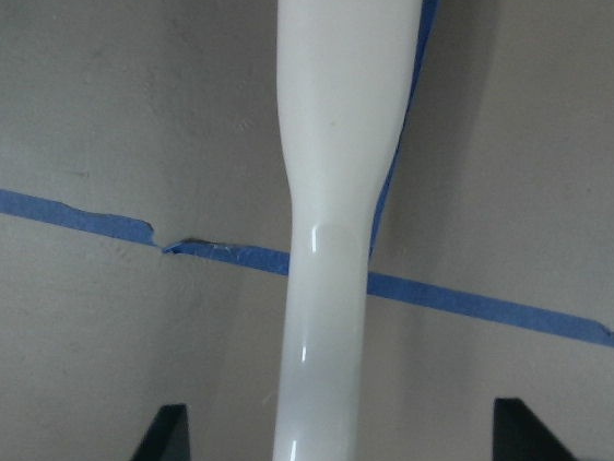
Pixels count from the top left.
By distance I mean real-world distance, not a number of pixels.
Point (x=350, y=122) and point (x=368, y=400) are 13.5 centimetres apart.
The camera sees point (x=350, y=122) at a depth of 13.8 centimetres.
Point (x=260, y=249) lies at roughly 20.6 centimetres from the camera.
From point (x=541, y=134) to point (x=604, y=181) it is 3.1 centimetres.
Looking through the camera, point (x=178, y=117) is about 19.3 centimetres away.
